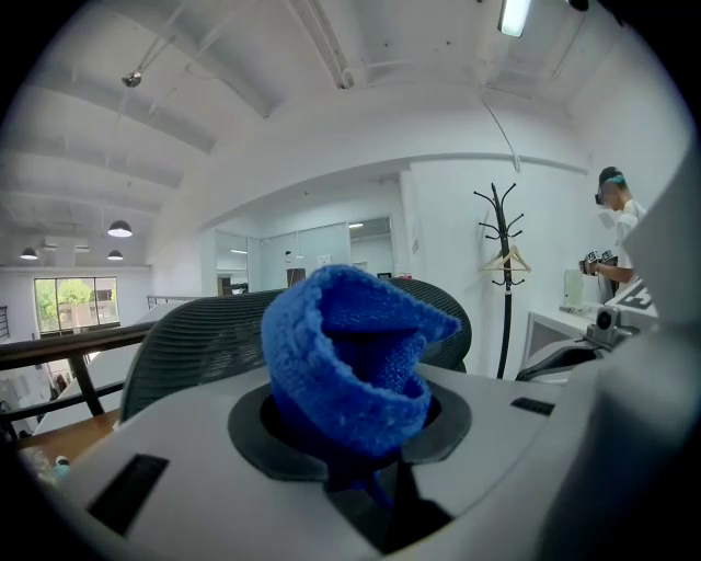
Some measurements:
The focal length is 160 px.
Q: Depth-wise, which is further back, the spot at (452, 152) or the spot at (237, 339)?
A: the spot at (452, 152)
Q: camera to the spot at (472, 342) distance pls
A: 1129 millimeters
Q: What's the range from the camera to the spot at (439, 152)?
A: 1113 millimeters
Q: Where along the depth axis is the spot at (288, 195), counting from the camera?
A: 1765 millimeters
